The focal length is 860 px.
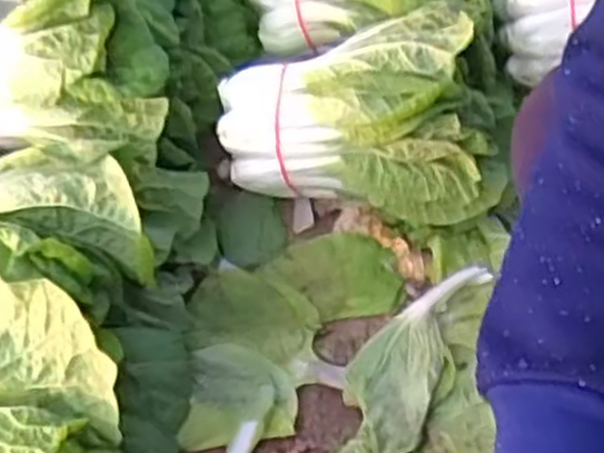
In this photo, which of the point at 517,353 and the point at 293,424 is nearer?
the point at 517,353

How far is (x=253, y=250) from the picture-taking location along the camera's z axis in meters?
0.823

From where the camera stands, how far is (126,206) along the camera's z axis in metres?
0.695

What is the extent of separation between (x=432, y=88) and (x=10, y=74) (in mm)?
386

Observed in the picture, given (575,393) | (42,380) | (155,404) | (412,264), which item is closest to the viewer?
(575,393)

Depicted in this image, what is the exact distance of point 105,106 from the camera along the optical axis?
758 mm

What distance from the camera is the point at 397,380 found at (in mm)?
731

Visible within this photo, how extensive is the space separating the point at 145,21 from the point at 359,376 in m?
0.372

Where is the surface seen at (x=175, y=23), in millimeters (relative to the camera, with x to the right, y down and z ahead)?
(-121, -195, 826)

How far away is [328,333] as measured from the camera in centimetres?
77.1

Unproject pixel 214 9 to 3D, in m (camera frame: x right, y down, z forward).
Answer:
(-0.089, -0.222, 0.875)

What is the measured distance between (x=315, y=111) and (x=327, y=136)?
0.93 inches

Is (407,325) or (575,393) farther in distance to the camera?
(407,325)

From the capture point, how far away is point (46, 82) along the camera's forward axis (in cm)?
77.6

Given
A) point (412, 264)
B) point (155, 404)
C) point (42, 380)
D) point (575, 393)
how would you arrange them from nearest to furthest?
point (575, 393) < point (42, 380) < point (155, 404) < point (412, 264)

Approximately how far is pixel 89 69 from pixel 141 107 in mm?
62

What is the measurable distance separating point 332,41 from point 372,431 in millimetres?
383

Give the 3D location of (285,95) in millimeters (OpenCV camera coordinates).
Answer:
(-15, -118, 767)

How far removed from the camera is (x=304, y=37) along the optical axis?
85.7 cm

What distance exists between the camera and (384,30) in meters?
0.781

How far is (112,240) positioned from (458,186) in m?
0.297

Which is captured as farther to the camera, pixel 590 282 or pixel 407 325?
pixel 407 325

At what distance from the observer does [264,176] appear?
0.785 meters
